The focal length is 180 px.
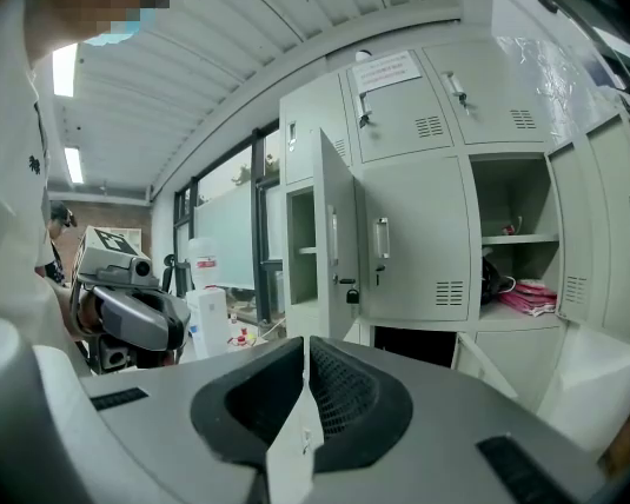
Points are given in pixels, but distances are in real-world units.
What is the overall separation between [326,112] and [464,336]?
0.818 m

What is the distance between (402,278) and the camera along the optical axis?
0.442m

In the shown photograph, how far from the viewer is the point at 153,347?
0.308ft

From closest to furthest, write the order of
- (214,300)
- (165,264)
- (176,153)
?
(214,300), (165,264), (176,153)

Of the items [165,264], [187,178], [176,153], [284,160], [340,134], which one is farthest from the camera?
[187,178]

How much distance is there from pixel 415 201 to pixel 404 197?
3.0 cm

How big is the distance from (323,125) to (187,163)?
2820 millimetres

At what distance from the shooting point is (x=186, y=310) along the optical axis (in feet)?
0.476

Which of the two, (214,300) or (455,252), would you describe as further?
(214,300)

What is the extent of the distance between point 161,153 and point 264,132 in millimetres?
1969

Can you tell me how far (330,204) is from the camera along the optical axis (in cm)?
31.2

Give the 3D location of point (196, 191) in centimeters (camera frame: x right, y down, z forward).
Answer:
(-209.0, -108.2, 268.6)

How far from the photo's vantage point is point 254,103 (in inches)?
56.18

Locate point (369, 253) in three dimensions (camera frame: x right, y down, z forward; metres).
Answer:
(0.151, 0.005, 0.485)

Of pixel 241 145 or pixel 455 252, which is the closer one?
pixel 455 252

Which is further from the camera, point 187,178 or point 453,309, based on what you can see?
point 187,178

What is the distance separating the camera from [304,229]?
688 millimetres

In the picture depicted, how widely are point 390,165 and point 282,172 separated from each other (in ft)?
1.327

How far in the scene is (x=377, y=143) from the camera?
1.550ft

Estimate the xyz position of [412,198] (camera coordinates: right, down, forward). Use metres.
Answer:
(0.257, -0.141, 0.427)

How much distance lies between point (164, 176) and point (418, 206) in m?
4.088

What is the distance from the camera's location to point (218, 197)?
2284 mm

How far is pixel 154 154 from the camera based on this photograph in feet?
6.882
